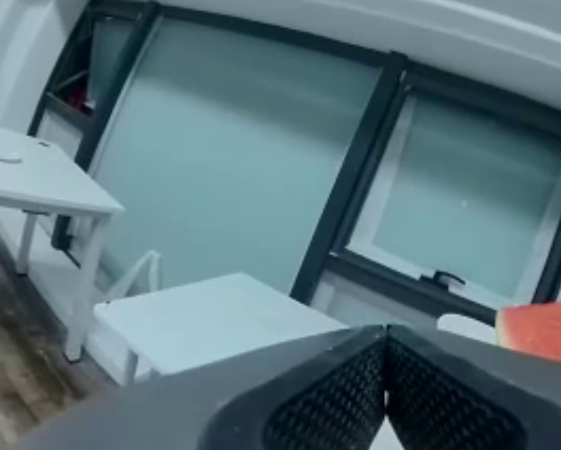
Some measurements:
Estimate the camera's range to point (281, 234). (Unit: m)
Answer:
about 1.426 meters
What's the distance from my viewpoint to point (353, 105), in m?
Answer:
about 1.281 meters
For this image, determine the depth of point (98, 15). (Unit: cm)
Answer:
about 213.0 centimeters
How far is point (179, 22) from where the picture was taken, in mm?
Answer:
about 1772 millimeters
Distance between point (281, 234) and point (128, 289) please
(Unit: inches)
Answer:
about 37.2 inches
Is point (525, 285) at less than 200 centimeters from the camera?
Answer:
yes
